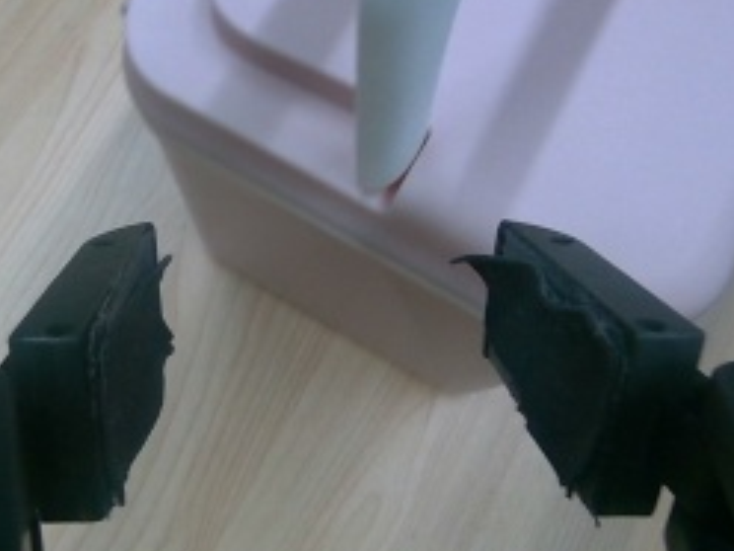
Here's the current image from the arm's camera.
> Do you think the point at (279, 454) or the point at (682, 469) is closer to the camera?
the point at (682, 469)
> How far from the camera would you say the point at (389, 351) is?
0.260 m
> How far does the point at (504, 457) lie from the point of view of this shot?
0.278 m
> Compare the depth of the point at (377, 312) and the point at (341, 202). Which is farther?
the point at (377, 312)
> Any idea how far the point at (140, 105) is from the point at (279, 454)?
0.162 m
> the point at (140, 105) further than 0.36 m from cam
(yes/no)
no
